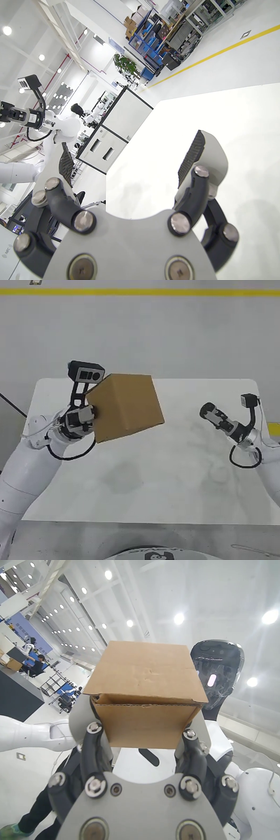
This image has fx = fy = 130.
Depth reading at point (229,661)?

334 mm

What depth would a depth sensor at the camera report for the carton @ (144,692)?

88 mm

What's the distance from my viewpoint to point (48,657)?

6344 mm

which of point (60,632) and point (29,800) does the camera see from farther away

point (60,632)

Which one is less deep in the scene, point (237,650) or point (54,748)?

point (237,650)

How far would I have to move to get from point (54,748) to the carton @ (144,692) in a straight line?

538 mm

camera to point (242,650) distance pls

334 mm

